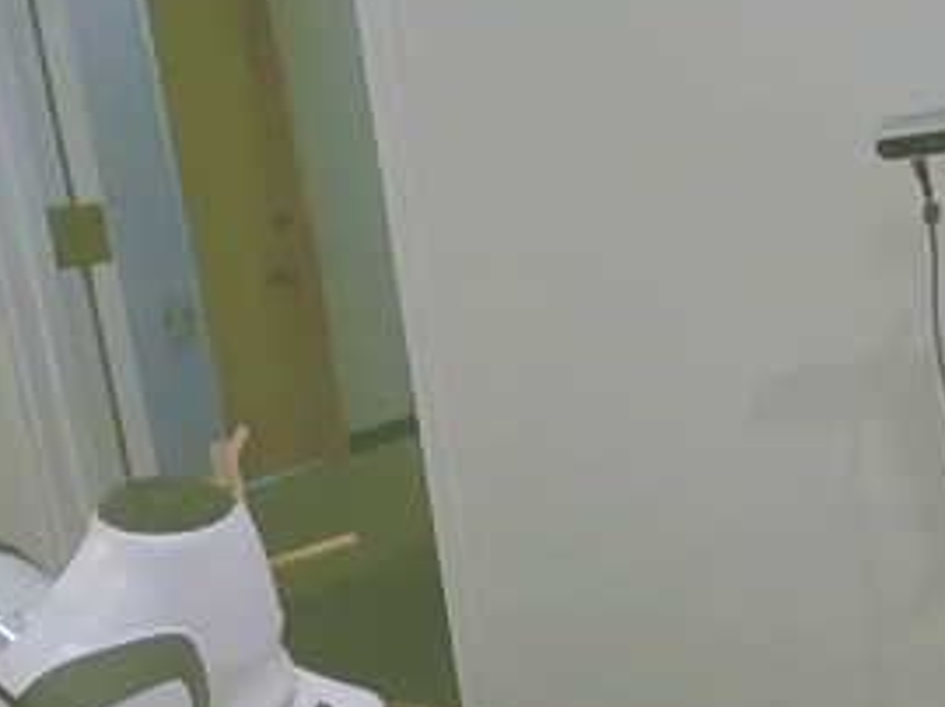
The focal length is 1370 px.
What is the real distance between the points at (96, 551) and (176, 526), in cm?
4.1
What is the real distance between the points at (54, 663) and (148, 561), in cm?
6.5
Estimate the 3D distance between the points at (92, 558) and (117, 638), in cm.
4.3
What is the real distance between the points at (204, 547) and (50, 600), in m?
0.08
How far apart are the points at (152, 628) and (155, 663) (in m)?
0.02
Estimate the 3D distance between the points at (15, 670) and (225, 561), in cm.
11.2
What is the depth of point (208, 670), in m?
0.70
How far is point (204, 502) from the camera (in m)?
0.69
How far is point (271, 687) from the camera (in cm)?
74.4
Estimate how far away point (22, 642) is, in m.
0.66
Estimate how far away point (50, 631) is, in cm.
65.7
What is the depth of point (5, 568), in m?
0.72
